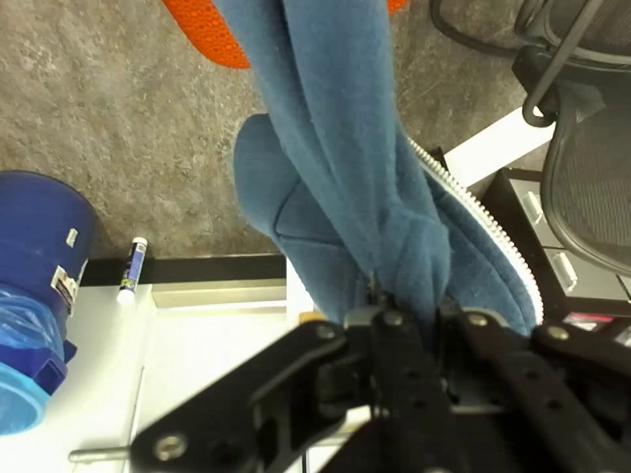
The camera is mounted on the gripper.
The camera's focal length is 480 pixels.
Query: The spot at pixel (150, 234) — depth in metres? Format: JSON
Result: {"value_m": 2.15}
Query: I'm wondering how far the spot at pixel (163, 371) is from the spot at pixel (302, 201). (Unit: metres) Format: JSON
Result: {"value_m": 1.98}
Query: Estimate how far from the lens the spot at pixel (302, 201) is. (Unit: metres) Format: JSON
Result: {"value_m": 0.19}
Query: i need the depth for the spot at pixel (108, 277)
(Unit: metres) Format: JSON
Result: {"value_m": 2.19}
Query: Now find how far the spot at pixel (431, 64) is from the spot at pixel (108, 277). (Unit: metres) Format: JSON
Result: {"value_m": 1.64}
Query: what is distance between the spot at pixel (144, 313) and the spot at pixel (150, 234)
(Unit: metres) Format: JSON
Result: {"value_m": 0.35}
